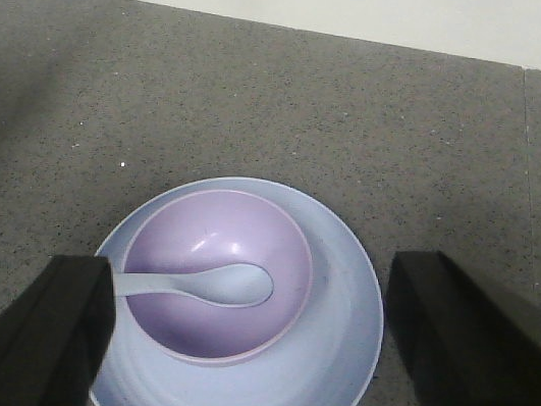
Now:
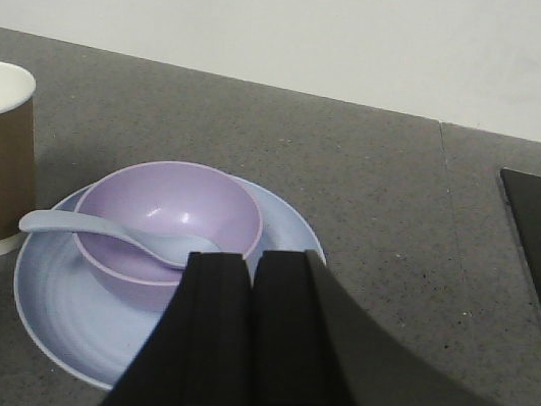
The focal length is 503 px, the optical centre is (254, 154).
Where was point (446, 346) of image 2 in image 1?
hidden
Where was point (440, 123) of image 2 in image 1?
[524, 71]
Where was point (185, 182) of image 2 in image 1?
[232, 207]
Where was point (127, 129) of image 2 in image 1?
[173, 113]
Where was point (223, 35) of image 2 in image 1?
out of view
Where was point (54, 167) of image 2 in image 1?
[104, 172]
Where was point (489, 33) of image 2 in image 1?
out of view
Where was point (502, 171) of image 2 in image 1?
out of view
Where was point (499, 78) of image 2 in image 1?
out of view
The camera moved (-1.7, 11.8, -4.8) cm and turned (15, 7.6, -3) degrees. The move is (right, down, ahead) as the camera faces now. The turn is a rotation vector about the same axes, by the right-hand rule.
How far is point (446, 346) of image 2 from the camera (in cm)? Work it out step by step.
In image 1: hidden, so can't triangulate
Estimated depth ≈ 36.6 cm
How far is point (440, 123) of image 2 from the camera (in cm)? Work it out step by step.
In image 1: (524, 71)
Lens distortion: small
Without the rotation = (524, 71) rotated by (-15, -7.6, 3) degrees = (442, 216)
Parallax in y = 216 − 123 = 93 px
Pixels from centre = 216 − 154 = 62 px
Depth = (focal length × move down − pixels from centre × move ahead) ÷ parallax = (503 × 11.8 − 62 × (-4.8)) ÷ 93 = (5935.4 − (-297.6)) ÷ 93 = 6233 ÷ 93 = 67.0 cm
